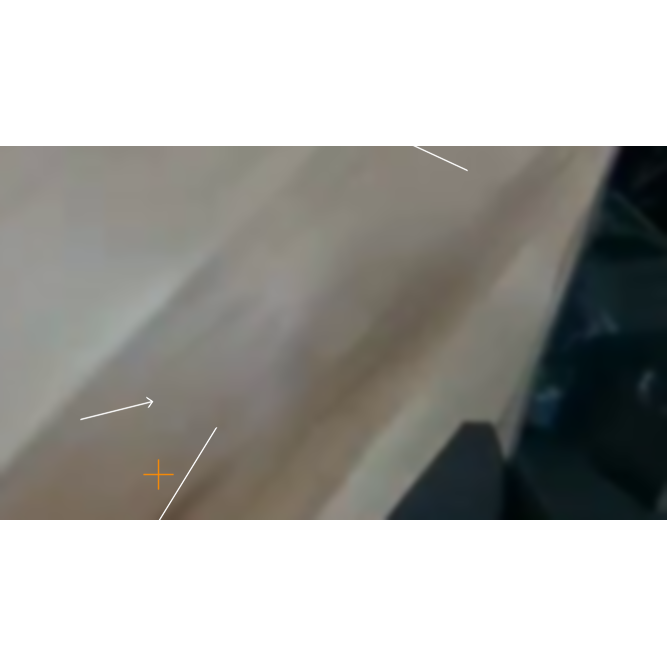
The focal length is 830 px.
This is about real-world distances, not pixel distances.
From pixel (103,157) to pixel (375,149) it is 50 mm.
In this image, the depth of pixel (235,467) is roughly 143 mm.
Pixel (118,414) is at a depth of 137 mm.
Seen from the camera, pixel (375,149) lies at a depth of 159 mm.
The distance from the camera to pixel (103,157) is 141 mm.
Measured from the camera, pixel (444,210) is 163 mm away.
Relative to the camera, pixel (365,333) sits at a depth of 154 mm.
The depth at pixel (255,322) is 147 mm.
